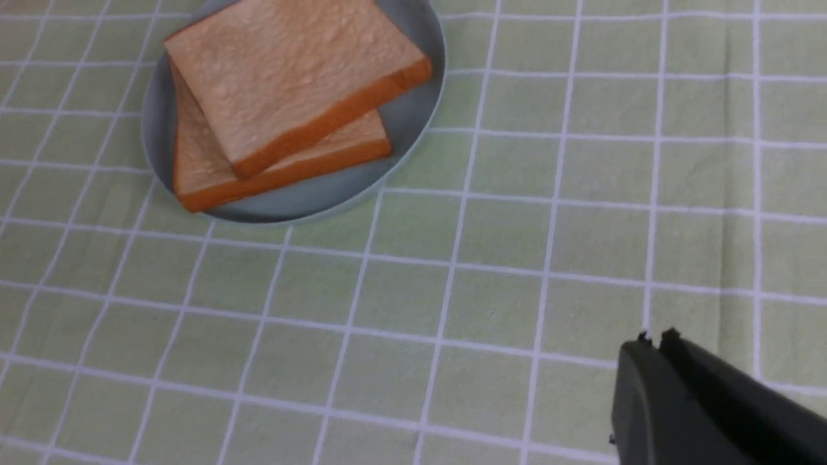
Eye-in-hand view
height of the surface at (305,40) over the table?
3.8 cm

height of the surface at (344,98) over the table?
4.2 cm

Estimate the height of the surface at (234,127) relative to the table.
4.6 cm

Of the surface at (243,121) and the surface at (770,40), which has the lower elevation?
the surface at (770,40)

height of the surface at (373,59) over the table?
3.8 cm

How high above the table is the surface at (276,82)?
4.2 cm

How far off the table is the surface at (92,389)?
0.0 cm

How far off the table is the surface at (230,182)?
3.3 cm

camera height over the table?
28.2 cm

